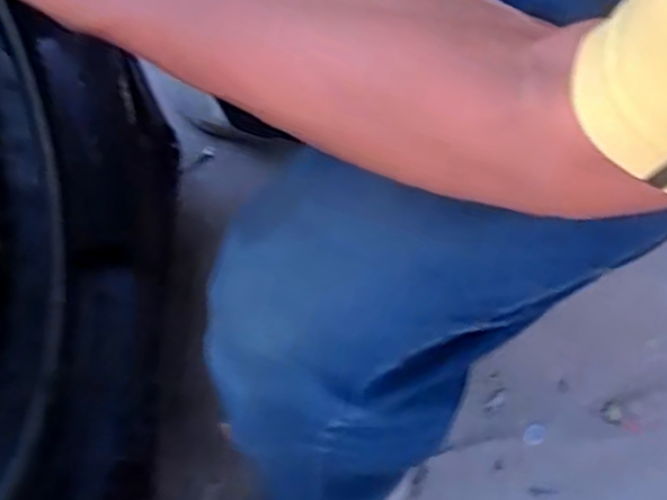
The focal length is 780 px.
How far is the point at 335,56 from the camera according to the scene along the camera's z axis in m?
0.307

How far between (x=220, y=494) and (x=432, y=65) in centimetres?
64.4

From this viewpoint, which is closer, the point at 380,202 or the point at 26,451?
the point at 380,202

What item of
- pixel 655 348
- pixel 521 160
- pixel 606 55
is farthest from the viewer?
pixel 655 348

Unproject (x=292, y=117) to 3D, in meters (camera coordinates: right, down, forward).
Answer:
(-0.015, -0.052, 0.308)

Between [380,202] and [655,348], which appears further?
[655,348]

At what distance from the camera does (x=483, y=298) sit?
0.361m

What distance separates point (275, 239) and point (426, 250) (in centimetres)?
7.3

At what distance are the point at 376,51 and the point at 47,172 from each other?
0.386 metres

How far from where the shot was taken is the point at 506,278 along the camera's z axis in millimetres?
357

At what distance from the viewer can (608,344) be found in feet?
2.773

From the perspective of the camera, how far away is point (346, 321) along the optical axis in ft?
1.184

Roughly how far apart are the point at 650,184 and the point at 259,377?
0.202 meters

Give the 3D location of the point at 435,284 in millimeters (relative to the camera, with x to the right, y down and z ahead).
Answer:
(48, 16, 355)

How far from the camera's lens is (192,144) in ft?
3.074

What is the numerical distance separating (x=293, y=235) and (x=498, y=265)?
0.316 feet

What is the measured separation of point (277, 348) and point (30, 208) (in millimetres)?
315

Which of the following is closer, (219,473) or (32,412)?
(32,412)

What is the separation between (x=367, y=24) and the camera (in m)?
0.311

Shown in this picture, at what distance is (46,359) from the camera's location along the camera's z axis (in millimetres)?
588

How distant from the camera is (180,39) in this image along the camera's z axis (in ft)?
1.027

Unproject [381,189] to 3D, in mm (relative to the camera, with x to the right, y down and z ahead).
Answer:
(23, -28, 355)

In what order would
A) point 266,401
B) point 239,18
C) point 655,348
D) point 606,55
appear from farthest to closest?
1. point 655,348
2. point 266,401
3. point 239,18
4. point 606,55
